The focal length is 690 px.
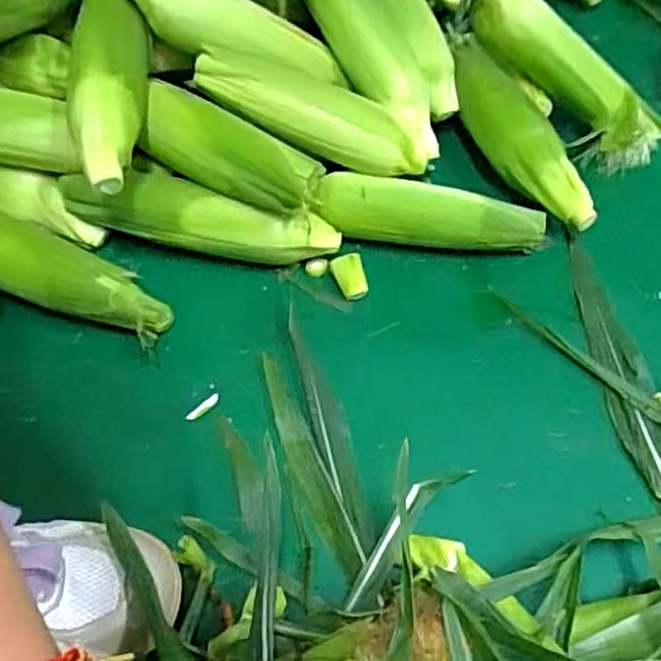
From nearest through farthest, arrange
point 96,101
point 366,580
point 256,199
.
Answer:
1. point 366,580
2. point 96,101
3. point 256,199

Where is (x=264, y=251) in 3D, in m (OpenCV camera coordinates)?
(-0.054, -0.064, 0.594)

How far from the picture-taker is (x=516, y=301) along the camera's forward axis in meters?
0.610

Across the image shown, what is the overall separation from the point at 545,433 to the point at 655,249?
0.719 ft

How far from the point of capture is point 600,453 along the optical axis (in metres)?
0.531

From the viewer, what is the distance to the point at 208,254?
2.085ft

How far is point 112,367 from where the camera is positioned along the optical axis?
582mm

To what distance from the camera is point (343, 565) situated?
48.0 centimetres

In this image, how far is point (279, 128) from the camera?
60.3 centimetres

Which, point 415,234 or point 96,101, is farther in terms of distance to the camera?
point 415,234

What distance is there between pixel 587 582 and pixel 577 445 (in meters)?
0.114

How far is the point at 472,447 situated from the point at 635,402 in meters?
0.140

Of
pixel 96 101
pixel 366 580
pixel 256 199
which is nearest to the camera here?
pixel 366 580

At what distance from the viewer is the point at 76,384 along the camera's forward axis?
1.889 feet

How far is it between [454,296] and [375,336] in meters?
0.081

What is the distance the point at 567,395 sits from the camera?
558mm

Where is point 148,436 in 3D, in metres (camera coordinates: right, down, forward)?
(-0.141, 0.084, 0.549)

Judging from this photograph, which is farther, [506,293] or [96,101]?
[506,293]

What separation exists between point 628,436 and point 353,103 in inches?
13.95

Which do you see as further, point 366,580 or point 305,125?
point 305,125

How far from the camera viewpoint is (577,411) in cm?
55.1

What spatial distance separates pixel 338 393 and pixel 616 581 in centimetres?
25.5

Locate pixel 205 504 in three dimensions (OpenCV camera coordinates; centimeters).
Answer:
(-9.4, 13.2, 52.3)
